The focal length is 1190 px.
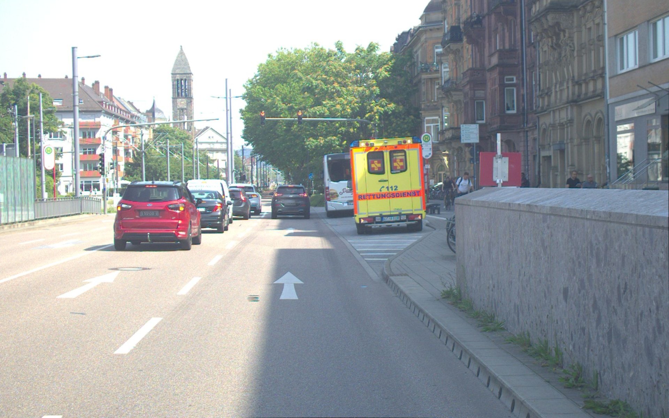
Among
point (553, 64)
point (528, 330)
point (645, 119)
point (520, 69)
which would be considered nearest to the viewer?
point (528, 330)

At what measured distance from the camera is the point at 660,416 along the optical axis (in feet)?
21.9

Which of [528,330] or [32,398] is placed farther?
[528,330]

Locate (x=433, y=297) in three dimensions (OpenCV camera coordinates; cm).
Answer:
(132, 120, 1552)

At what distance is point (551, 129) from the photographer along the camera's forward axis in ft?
206

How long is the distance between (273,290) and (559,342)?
8.73m

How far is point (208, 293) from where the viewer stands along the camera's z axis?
16910 millimetres

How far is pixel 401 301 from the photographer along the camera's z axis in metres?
16.3

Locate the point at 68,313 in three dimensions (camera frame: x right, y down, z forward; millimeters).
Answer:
(-3174, 1300, 14343)

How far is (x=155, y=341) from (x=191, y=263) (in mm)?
11350

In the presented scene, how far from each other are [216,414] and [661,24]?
38687mm

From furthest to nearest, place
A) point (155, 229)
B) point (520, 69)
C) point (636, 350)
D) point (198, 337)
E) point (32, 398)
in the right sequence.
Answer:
point (520, 69), point (155, 229), point (198, 337), point (32, 398), point (636, 350)

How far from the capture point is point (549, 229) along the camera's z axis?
975 cm

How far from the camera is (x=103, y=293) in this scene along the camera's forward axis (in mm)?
16734

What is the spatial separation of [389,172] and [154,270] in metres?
14.7

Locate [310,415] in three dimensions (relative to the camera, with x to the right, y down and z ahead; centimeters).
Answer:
(-14, 142, 811)

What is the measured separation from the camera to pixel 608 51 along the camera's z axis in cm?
5156

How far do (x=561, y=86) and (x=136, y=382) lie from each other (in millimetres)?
53270

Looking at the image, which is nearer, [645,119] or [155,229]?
[155,229]

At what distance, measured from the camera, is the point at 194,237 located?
2725cm

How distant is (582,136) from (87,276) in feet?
125

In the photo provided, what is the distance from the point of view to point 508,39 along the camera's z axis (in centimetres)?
7612

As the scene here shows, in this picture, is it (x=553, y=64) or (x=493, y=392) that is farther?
(x=553, y=64)
